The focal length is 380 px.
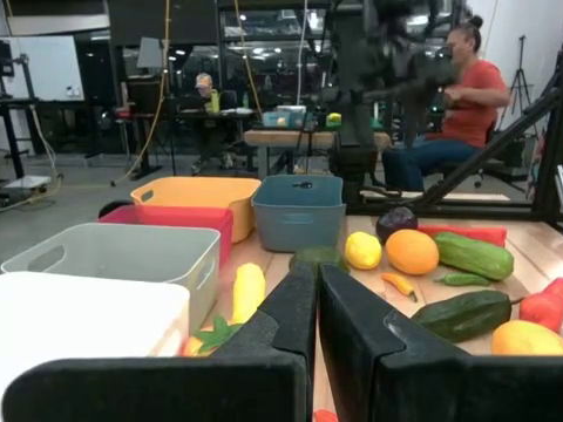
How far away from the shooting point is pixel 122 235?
0.478 metres

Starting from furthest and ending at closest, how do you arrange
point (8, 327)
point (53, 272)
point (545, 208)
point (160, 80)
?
point (160, 80)
point (545, 208)
point (53, 272)
point (8, 327)

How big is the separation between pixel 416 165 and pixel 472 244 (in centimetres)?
189.7

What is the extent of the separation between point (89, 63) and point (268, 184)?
14.578ft

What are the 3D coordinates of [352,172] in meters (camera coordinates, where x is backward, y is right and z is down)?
(-0.741, 0.138, -0.074)

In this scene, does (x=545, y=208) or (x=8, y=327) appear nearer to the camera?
(x=8, y=327)

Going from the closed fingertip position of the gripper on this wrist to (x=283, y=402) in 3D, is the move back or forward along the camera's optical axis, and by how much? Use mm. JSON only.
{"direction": "back", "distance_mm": 73}

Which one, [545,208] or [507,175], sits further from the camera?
[507,175]

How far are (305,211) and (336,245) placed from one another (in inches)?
3.32

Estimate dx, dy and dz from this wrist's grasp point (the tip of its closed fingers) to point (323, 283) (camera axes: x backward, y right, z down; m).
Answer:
(0.018, 0.001, -0.003)

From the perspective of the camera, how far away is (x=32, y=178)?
4238mm

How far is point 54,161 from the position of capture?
16.634ft

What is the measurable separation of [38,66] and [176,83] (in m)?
1.504

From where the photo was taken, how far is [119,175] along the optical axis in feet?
15.898

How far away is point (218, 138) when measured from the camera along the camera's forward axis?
13.765ft

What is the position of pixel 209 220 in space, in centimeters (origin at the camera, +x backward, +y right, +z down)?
(-56.9, -10.8, 1.5)

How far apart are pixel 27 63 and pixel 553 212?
14.611 ft

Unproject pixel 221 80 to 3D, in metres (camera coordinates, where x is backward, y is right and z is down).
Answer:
(-4.077, -0.648, -1.401)

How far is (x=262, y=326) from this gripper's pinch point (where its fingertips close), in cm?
4.3

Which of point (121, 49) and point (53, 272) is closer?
point (53, 272)

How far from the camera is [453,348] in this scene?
0.061 metres

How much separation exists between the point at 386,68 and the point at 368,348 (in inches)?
19.03

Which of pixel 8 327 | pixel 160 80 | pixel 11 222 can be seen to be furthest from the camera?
pixel 160 80

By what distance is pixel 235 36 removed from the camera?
4112 millimetres

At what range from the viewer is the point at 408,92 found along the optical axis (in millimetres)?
470

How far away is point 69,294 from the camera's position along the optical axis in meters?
0.345

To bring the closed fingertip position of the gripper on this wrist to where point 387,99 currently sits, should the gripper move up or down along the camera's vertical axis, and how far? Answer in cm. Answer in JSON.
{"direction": "up", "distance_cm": 16.8}
